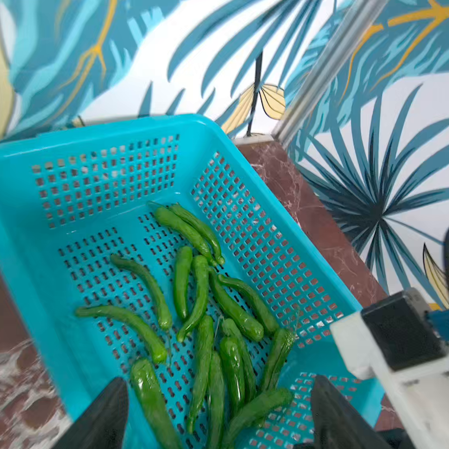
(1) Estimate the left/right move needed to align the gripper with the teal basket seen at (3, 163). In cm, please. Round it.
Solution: 17 cm left
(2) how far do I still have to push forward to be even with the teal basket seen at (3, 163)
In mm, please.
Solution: 156 mm
